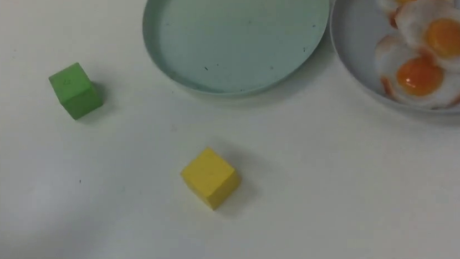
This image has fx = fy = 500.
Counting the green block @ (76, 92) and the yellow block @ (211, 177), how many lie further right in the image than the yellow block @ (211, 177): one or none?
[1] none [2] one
1
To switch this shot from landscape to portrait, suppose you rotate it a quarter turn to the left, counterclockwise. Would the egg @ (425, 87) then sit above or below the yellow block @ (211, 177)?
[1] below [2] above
2
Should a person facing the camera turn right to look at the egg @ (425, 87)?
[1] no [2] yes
1
